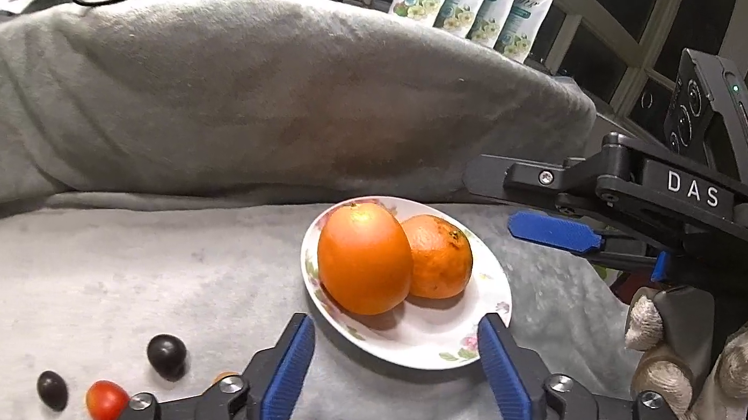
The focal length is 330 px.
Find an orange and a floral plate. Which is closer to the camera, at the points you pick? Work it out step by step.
Orange: at (362, 251), depth: about 21.0 cm
Floral plate: at (430, 336), depth: about 25.2 cm
Comparison: 21.0 < 25.2
Closer: orange
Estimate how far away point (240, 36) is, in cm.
19.5
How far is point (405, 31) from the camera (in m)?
0.255
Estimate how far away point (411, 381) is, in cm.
22.1
